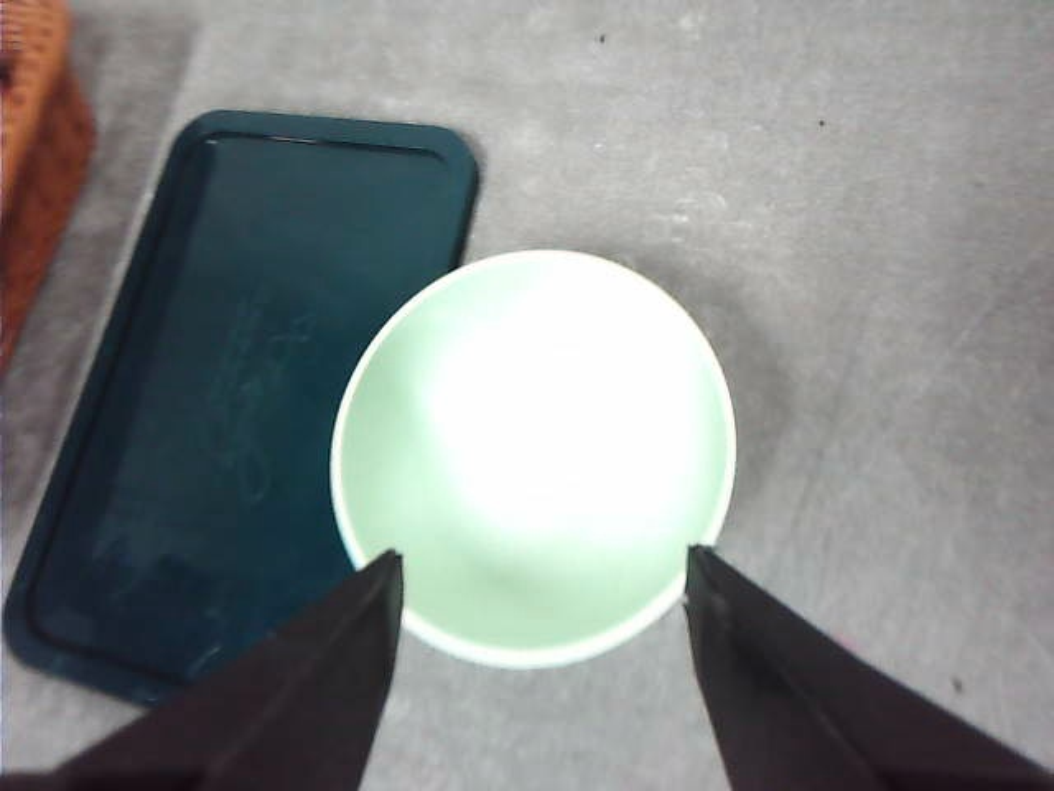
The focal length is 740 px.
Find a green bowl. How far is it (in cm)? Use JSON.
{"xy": [536, 427], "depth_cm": 30.5}
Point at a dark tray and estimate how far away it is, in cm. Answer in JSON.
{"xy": [185, 531], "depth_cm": 32.1}
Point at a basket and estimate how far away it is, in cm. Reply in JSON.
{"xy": [50, 132], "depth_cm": 35.2}
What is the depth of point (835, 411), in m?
0.279
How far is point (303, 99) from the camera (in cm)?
37.0
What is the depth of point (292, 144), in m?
0.361
